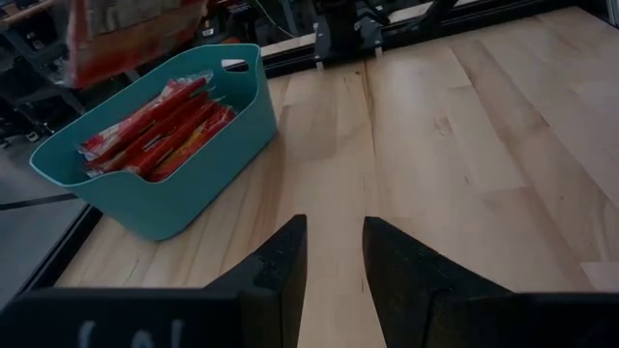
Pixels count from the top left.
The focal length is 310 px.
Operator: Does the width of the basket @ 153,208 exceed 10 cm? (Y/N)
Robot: Y
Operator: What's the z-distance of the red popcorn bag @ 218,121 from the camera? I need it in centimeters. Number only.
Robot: 38.4
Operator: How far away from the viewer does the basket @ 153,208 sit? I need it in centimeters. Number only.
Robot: 32.7
